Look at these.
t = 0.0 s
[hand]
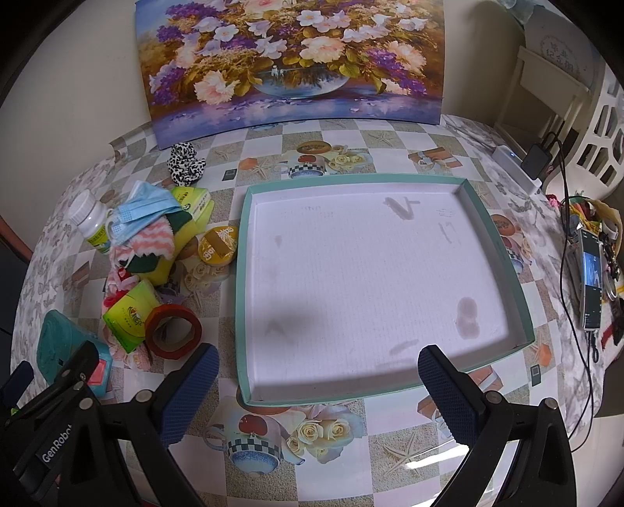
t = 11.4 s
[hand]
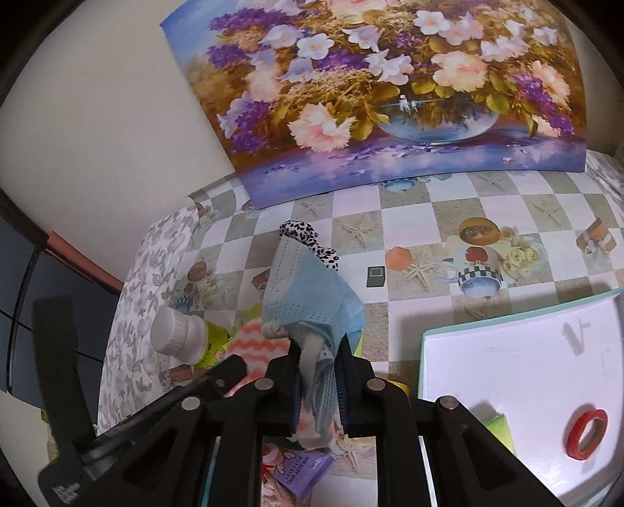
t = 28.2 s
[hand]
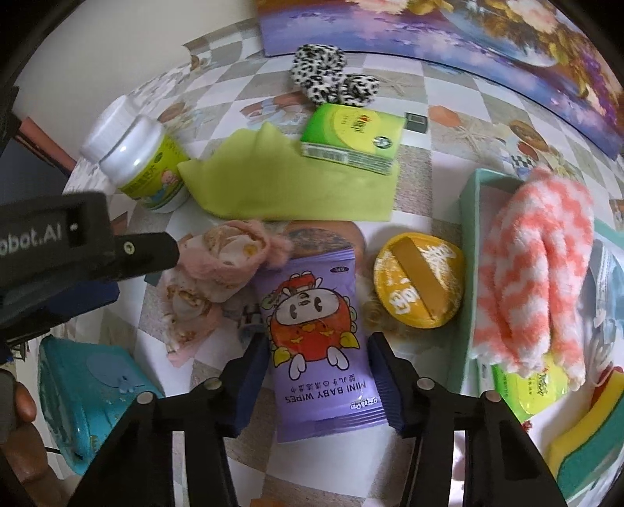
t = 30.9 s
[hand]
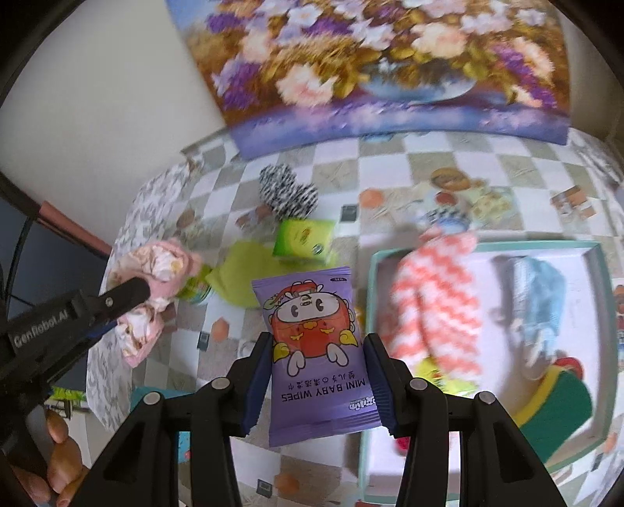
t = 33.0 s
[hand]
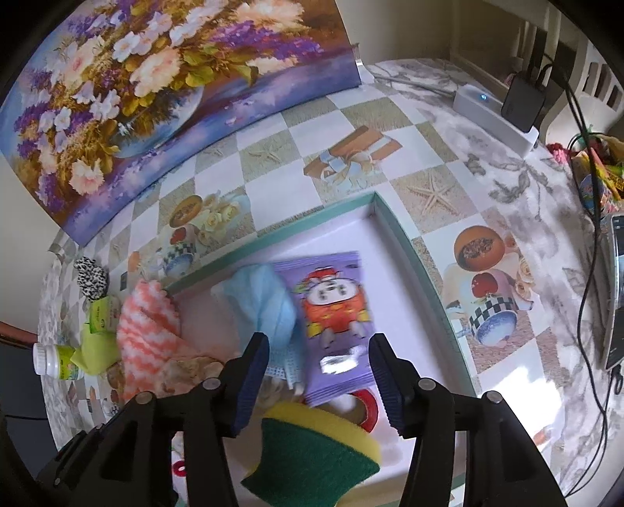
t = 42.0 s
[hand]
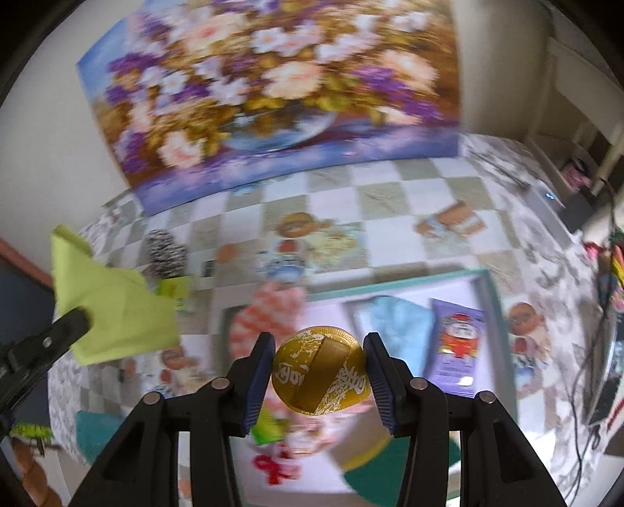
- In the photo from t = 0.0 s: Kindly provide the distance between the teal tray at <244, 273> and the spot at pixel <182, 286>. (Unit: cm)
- It comes to 9.0 cm.
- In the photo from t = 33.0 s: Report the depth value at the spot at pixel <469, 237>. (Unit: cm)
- Approximately 17.4 cm.
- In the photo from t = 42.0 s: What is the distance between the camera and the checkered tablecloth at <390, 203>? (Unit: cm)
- The checkered tablecloth at <390, 203> sits about 29.3 cm away.
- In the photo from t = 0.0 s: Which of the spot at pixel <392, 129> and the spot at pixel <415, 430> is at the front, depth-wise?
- The spot at pixel <415, 430> is in front.
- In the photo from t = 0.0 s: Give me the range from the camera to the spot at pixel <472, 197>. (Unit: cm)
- Maybe 26.5 cm.
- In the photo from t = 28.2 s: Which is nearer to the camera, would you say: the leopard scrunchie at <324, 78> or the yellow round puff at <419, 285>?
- It looks like the yellow round puff is nearer.
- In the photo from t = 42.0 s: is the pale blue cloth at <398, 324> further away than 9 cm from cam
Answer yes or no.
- Yes
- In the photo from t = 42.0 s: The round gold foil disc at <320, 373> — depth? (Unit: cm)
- 10.6 cm, roughly.
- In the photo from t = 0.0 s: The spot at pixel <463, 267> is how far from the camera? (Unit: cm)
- Roughly 23.9 cm from the viewpoint.
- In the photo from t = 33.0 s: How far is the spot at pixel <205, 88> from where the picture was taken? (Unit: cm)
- Looks like 21.1 cm.
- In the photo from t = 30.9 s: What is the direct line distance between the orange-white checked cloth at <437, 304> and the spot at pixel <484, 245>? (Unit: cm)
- Around 8.2 cm.
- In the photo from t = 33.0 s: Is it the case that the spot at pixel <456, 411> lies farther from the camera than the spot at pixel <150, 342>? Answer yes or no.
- No
